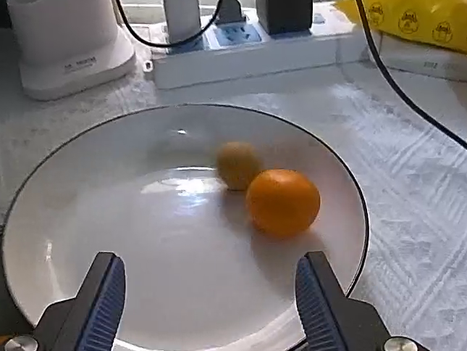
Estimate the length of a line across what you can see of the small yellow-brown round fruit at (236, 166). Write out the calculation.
Real span ~ 2.4 cm
Opposite edges: (219, 178), (256, 153)
Span in pixels = sqrt((256 - 219)**2 + (178 - 153)**2) = 45 px
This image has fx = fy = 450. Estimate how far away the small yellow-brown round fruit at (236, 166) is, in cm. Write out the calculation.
Depth = focal length * real span / span in pixels = 450 * 2.4 / 45 = 24.0 cm
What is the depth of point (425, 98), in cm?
30.8
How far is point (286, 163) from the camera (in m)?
0.25
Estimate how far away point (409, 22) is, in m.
0.32
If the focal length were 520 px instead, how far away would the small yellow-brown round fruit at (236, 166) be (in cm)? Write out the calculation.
Depth = focal length * real span / span in pixels = 520 * 2.4 / 45 = 27.7 cm
